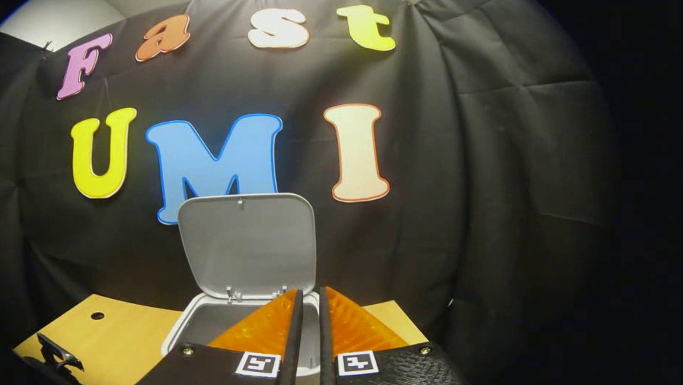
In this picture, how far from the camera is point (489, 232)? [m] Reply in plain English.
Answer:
Point (489, 232) has a depth from the camera of 0.647 meters.
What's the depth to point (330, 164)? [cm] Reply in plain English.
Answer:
The estimated depth of point (330, 164) from the camera is 63.8 centimeters.
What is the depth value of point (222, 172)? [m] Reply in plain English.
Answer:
From the lens, point (222, 172) is about 0.519 meters away.
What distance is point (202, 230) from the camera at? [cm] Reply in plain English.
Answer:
Relative to the camera, point (202, 230) sits at a depth of 28.2 centimeters.
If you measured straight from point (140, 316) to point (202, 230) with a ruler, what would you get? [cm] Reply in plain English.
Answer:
Taking depth into account, point (140, 316) and point (202, 230) are 58.4 centimeters apart.
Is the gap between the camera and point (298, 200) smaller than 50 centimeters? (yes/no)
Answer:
Yes
